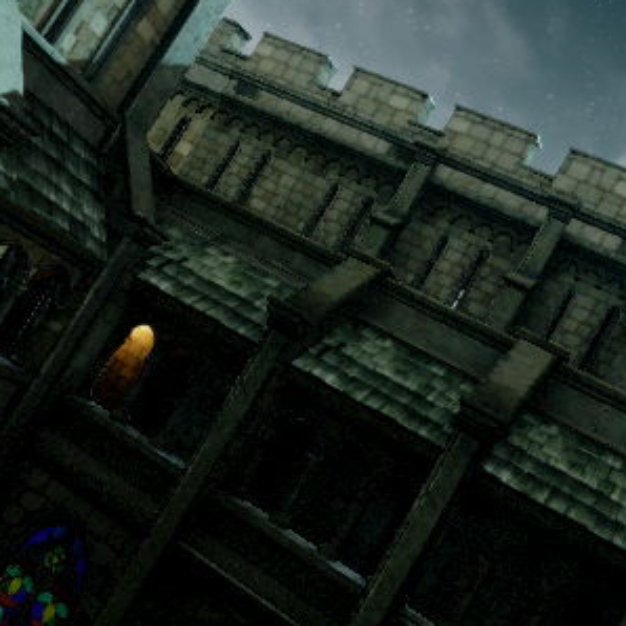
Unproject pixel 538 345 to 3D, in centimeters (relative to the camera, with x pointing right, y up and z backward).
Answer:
(379, -56, -1083)

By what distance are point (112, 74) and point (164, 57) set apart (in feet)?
3.36

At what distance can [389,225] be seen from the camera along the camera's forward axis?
1566 cm

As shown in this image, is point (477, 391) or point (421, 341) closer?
point (477, 391)

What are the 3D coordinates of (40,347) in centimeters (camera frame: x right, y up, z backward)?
(-454, -68, -1208)

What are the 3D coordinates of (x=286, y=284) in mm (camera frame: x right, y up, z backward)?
(-416, 456, -12711)

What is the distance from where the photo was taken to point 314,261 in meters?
13.1

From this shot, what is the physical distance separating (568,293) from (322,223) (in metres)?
6.22

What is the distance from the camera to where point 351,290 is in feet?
38.3

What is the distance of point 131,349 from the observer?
1747 centimetres

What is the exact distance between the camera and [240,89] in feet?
62.5

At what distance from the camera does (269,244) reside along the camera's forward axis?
1360cm

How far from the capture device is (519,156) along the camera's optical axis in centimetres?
1568

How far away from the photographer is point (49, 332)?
39.8 ft

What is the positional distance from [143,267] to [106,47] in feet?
12.3

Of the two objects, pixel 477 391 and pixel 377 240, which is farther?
pixel 377 240

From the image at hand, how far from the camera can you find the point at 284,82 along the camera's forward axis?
18647 millimetres

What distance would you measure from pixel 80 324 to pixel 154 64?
16.0 ft

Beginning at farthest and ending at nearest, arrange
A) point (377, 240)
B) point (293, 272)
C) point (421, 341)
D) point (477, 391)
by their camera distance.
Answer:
1. point (377, 240)
2. point (293, 272)
3. point (421, 341)
4. point (477, 391)

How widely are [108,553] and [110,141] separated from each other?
7158mm

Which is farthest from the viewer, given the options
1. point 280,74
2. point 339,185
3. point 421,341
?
point 280,74

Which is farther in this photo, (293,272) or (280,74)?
(280,74)

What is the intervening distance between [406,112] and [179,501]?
36.4 ft
